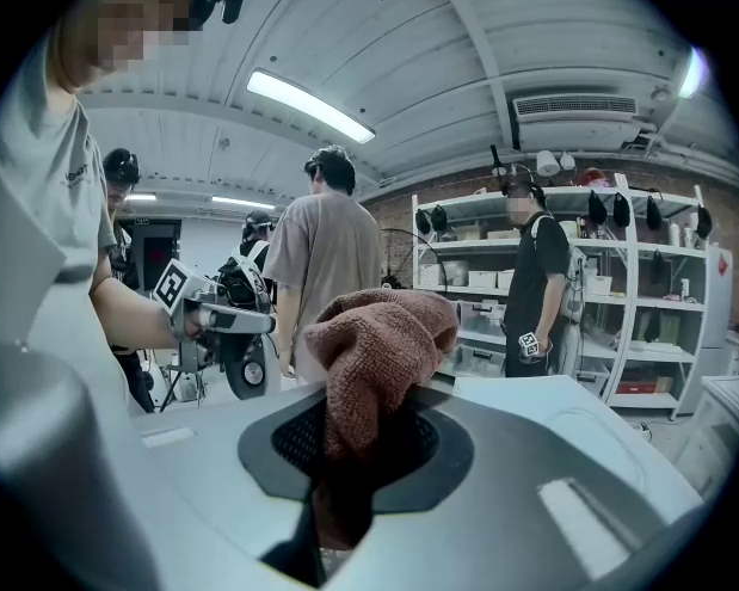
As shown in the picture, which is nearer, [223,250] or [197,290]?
[197,290]

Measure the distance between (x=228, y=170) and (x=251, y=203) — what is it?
75.1 centimetres

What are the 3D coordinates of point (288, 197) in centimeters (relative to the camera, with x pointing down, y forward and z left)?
(-212.4, 338.3, 175.5)

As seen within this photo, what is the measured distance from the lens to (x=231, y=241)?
3.797 m

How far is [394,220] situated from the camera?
2624 millimetres

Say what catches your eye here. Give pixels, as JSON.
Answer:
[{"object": "fabric", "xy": [377, 349]}]

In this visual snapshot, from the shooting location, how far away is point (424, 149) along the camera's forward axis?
1937 millimetres

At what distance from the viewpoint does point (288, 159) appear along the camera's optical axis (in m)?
2.086

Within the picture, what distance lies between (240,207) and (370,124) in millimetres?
3438

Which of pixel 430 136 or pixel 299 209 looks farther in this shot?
pixel 430 136

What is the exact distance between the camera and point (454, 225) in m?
1.990

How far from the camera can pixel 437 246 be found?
64.02 inches

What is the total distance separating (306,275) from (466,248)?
157.9cm

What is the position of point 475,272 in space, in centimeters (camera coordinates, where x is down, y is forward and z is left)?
(-19.6, 144.8, -93.7)

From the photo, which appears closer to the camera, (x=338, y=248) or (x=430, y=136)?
(x=338, y=248)

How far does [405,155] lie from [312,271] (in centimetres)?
254.3

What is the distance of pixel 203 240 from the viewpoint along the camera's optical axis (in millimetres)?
3314

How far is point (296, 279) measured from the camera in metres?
0.527
